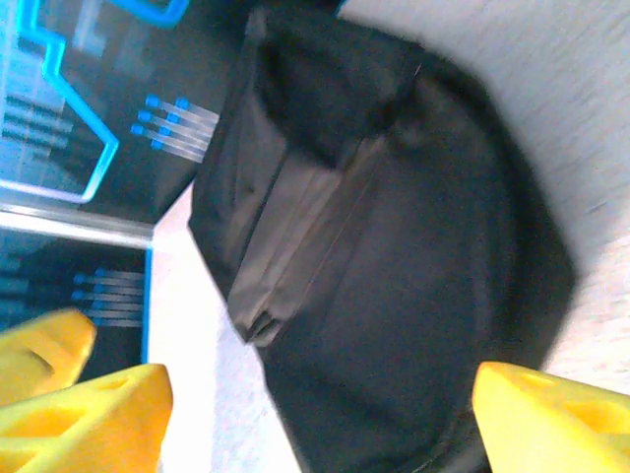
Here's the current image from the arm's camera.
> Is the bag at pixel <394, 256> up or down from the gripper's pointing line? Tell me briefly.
Move down.
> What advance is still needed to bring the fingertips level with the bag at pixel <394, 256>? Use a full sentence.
Moving straight along its axis, the tool tip reaches the level of the bag at pixel <394, 256> after 16.3cm.
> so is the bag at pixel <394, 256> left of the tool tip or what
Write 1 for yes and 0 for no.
0
